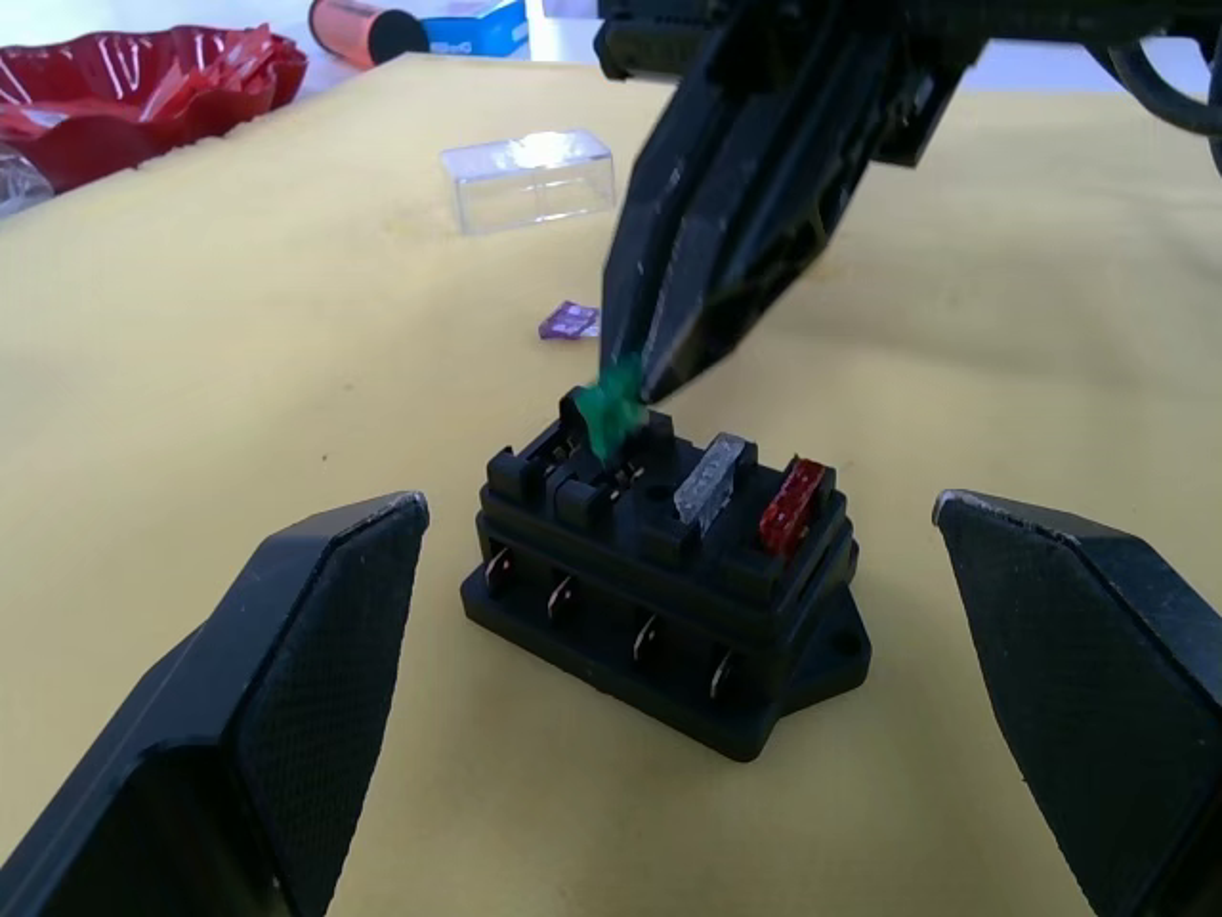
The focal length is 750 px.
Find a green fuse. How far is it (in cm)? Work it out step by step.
Location: (608, 413)
Edge pixels: (584, 425), (643, 403)
Apparent size = sqrt((643 - 584)**2 + (425 - 403)**2) = 63 px
Physical size ~ 1.1 cm
Distance = focal length * physical size / apparent size = 750 * 1.1 / 63 = 13.1 cm
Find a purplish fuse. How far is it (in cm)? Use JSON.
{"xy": [568, 318], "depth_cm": 23.7}
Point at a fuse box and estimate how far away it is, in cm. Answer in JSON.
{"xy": [659, 595], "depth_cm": 12.7}
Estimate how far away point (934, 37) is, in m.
0.13
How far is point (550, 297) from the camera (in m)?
0.25
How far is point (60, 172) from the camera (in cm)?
36.1
